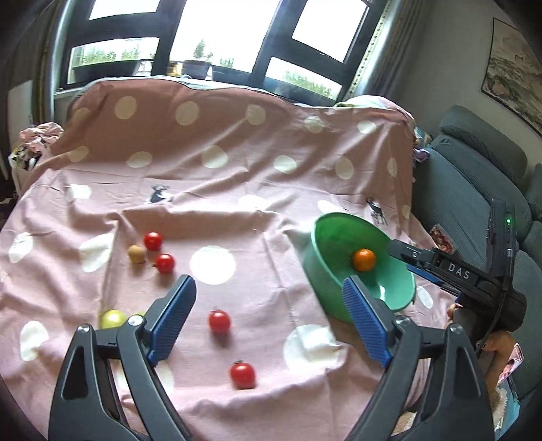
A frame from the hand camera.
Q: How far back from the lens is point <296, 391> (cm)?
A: 16.2 centimetres.
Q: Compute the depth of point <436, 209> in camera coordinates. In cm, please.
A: 61.0 centimetres.
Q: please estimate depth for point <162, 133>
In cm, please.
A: 46.5 centimetres.
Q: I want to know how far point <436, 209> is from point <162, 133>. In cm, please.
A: 94.7 centimetres.
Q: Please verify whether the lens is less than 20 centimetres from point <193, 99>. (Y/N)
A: N.
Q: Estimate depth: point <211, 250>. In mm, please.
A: 316 millimetres.
